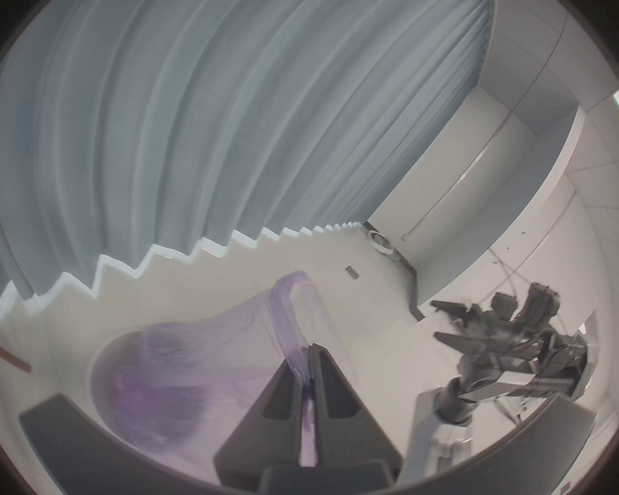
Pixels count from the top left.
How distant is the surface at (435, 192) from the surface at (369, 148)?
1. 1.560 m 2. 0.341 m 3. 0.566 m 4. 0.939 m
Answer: 1.
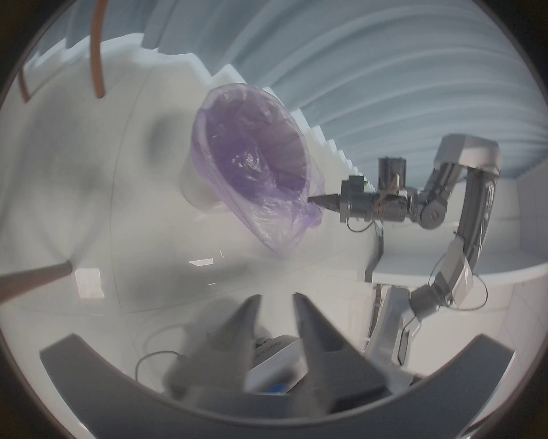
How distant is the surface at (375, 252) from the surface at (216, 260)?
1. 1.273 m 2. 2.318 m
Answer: 2.
